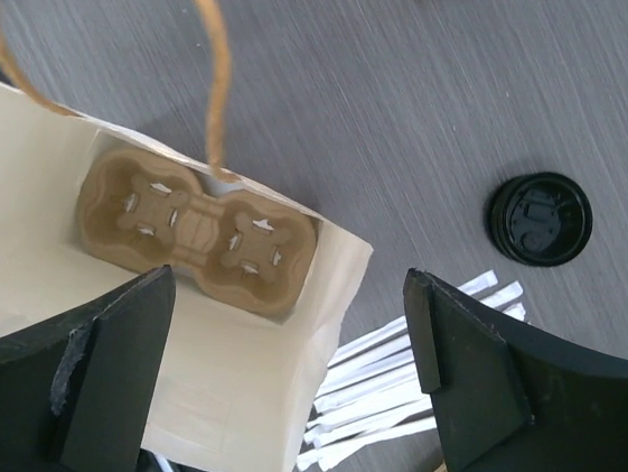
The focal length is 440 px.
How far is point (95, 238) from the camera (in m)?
0.397
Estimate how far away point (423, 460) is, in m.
0.470
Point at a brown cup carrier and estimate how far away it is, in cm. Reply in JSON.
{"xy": [148, 216], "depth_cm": 43.6}
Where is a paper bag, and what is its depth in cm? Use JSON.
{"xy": [221, 427], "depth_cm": 20.9}
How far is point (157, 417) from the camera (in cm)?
20.4
